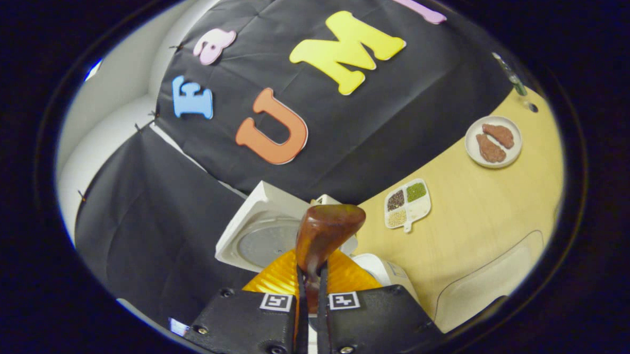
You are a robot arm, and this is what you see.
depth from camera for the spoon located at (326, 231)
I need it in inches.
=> Roughly 3.0 inches.
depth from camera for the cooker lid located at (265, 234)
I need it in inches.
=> Roughly 9.7 inches.
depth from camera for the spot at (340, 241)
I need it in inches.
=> Roughly 3.2 inches.
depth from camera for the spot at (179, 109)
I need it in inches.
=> Roughly 25.2 inches.
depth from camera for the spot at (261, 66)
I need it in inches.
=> Roughly 21.0 inches.
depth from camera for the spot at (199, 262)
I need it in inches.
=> Roughly 27.2 inches.
